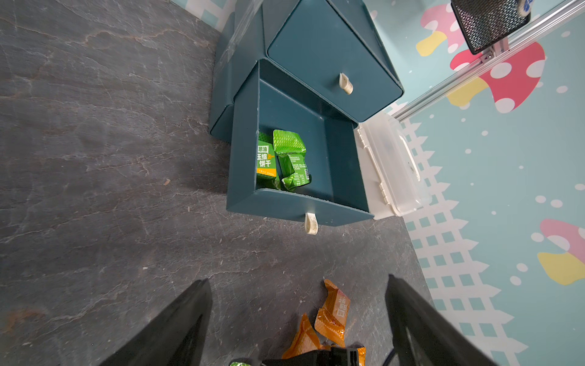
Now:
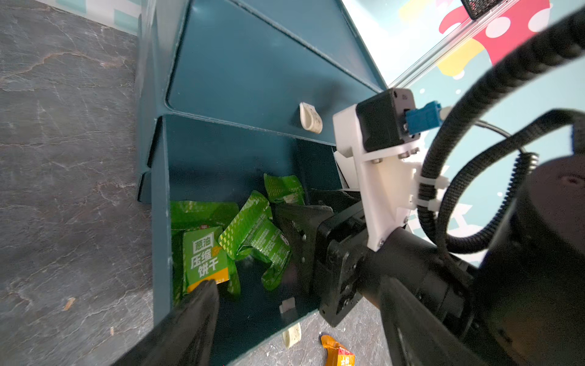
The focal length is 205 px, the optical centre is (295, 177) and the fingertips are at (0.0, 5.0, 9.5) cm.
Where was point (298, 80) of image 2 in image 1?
[343, 55]
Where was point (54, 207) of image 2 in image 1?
[163, 122]
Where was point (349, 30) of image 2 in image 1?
[376, 42]
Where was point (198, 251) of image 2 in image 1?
[260, 152]
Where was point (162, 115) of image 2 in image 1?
[260, 59]
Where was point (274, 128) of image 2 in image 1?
[317, 90]
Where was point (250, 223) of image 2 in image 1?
[291, 148]
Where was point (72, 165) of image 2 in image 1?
[174, 100]
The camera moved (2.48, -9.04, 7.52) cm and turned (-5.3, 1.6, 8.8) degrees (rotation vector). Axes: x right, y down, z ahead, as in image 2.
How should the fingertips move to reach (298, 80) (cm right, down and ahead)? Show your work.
Same point in image 1: (343, 55)
Lens distortion: small, but non-square pixels can throw off triangulation
Estimated depth ≈ 13.3 cm
Right of the camera ≈ 0.2 cm
Down from the camera ≈ -5.9 cm
From the fingertips = (right, down, depth) − fingertips = (0.2, -5.9, 13.3) − (0.0, 5.0, 9.5) = (0.2, -10.9, 3.8) cm
Would the fingertips close on that exact spot? no
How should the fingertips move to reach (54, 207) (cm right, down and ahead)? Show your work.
Same point in image 1: (163, 122)
Lens distortion: small
With the camera's turn undone = (163, 122) rotated by (5.3, -1.6, -8.8) degrees = (143, 122)
Disparity in x = 143 − 54 = 89 px
Pixels from centre = 143 − 295 = -152 px
Depth = (focal length × move right − pixels from centre × move ahead) ÷ disparity = (205 × 2.48 − (-152) × 7.52) ÷ 89 = (508.4 − (-1143.04)) ÷ 89 = 1651.44 ÷ 89 = 18.6 cm
Right of the camera ≈ -21.9 cm
Down from the camera ≈ 2.5 cm
From the fingertips = (right, down, depth) − fingertips = (-21.9, 2.5, 18.6) − (0.0, 5.0, 9.5) = (-21.9, -2.5, 9.1) cm
Would the fingertips close on that exact spot? no
